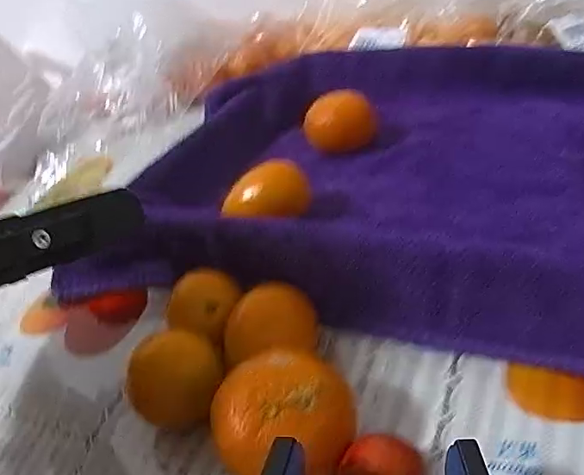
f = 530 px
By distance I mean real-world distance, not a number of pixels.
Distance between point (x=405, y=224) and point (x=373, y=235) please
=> 6.2 cm
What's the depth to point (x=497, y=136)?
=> 27.4 cm
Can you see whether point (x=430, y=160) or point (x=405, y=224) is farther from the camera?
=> Point (x=430, y=160)
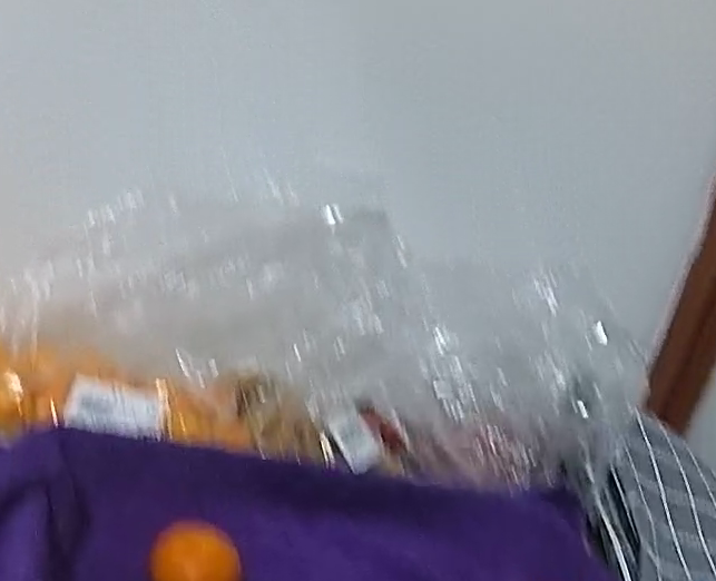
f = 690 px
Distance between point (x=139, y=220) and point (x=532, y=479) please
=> 33.2 cm
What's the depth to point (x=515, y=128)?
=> 60.6 cm
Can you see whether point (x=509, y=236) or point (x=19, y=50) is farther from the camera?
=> Point (x=509, y=236)
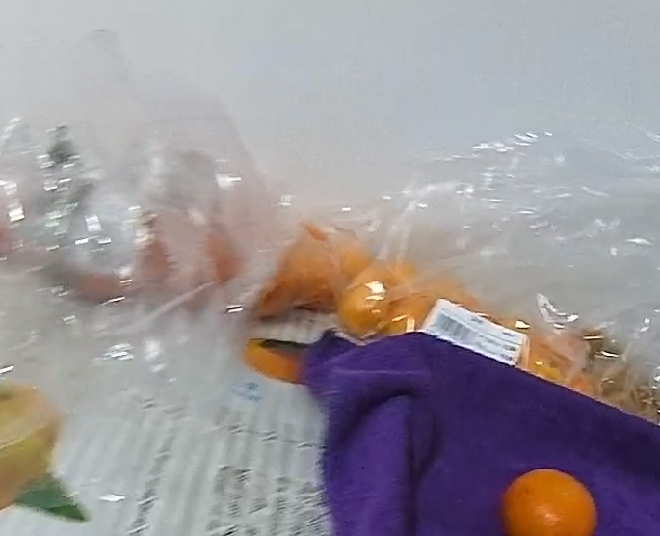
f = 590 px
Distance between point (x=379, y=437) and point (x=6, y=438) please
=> 14.3 cm
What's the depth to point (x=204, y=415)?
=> 24.5 cm
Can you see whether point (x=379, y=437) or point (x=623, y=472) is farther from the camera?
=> Point (x=623, y=472)
